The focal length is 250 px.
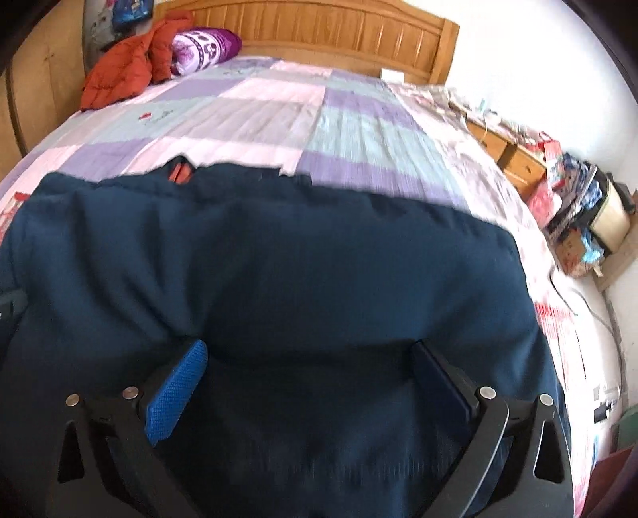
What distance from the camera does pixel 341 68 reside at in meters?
1.117

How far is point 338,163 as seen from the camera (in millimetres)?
380

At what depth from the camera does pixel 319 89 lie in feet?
2.330

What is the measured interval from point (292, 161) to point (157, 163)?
0.237 meters

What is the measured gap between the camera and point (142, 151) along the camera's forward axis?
36.3cm

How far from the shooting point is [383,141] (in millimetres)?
478

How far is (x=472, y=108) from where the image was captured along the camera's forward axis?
1.050 meters

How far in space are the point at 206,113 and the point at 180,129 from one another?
105 mm

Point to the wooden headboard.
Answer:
[319, 28]

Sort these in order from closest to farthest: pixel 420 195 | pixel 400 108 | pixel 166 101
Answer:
pixel 420 195
pixel 166 101
pixel 400 108

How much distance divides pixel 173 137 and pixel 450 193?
0.560 metres

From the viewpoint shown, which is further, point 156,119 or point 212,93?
point 212,93

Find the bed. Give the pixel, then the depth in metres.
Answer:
[278,107], 0.532 metres

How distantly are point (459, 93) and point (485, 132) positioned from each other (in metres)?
0.378

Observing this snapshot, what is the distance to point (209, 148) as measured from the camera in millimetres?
372

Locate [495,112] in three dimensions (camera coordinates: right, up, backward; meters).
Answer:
(1.217, 1.039, -1.051)

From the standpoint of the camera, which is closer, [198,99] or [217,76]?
[198,99]

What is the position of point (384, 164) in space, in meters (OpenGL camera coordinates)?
(0.129, 0.188, -0.406)

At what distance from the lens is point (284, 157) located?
1.212ft
